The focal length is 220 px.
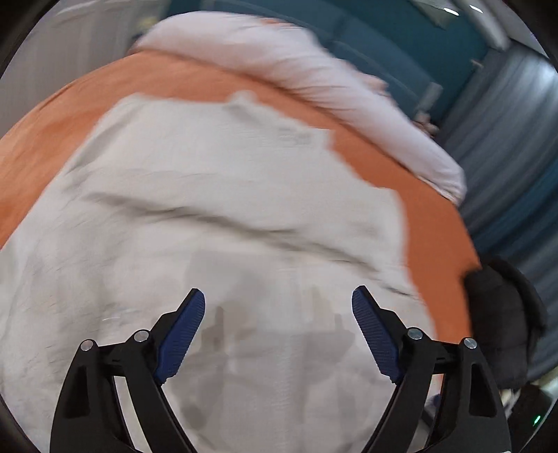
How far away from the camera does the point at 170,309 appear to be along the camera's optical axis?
5.72 inches

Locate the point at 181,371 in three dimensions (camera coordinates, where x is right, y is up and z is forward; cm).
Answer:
(-7.4, -10.2, 12.2)

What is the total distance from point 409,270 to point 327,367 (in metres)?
0.334

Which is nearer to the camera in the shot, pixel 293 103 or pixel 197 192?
pixel 197 192

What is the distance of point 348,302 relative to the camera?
0.748 feet

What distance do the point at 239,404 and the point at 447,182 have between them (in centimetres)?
121.9

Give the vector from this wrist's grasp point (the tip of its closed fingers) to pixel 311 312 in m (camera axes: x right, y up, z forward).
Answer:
(0.031, -0.043, 0.074)

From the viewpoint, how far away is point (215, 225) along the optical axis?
224mm

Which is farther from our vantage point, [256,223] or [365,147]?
[365,147]

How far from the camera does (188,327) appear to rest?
8.5cm

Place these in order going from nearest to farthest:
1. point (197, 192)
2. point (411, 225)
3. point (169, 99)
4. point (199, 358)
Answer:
point (199, 358) → point (197, 192) → point (169, 99) → point (411, 225)

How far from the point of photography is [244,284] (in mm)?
194

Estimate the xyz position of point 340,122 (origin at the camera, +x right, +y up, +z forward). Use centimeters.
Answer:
(21.1, 40.1, 68.1)

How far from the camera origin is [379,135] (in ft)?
2.236

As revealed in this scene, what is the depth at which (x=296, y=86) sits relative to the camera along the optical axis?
612 millimetres

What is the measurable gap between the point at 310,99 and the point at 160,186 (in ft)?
2.079

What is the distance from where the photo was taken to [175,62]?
54.2 cm

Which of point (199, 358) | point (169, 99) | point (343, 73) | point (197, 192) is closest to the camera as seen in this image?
point (199, 358)

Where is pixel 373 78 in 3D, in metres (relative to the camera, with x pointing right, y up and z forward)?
(0.588, 0.993, 1.020)

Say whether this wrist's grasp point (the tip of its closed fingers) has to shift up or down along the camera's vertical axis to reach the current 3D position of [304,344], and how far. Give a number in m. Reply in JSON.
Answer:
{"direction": "down", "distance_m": 0.066}

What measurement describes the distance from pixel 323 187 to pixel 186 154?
23.1 centimetres

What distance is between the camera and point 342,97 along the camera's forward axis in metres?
0.612

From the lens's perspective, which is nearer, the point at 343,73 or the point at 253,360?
the point at 253,360

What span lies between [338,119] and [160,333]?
79.3 centimetres

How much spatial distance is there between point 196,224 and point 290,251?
111 millimetres

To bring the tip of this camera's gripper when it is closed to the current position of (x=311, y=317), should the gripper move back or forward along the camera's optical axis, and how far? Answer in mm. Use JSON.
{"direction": "forward", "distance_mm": 68}

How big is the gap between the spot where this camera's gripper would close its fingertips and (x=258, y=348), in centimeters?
6.9
